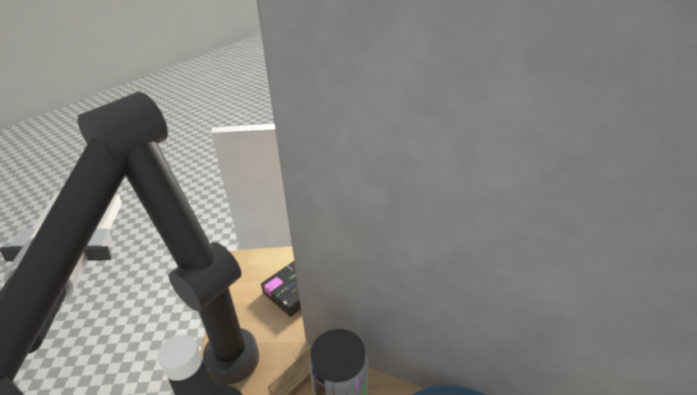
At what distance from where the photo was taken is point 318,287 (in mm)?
594

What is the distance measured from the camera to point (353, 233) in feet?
1.660

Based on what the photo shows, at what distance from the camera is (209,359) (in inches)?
25.08

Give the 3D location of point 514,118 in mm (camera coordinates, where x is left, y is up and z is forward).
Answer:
(-134, 64, 352)

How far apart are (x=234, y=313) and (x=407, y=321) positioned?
23.6cm

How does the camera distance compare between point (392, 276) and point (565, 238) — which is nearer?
point (565, 238)

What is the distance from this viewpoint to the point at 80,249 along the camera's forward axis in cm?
45.3

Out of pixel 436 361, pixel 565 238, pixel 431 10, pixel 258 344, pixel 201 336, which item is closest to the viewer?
pixel 431 10

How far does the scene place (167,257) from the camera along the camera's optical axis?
1872 mm

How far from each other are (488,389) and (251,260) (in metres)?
0.479

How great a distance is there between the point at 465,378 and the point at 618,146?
1.225 ft

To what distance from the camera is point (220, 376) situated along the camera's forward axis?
626mm

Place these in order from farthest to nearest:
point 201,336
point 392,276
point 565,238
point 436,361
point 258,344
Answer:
point 201,336
point 258,344
point 436,361
point 392,276
point 565,238

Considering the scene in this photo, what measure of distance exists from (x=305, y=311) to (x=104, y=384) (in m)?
1.143

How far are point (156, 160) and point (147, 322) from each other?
4.371 ft

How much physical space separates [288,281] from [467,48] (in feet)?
1.763

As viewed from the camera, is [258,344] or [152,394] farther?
[152,394]

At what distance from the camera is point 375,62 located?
374mm

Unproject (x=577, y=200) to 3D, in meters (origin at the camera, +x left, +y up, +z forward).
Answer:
(-0.194, -0.002, 0.370)

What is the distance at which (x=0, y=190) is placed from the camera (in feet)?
7.566

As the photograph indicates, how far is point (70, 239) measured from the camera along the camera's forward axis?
17.34 inches

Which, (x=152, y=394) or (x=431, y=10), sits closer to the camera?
(x=431, y=10)

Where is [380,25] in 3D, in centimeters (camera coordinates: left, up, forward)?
(-2.6, 13.9, 35.4)
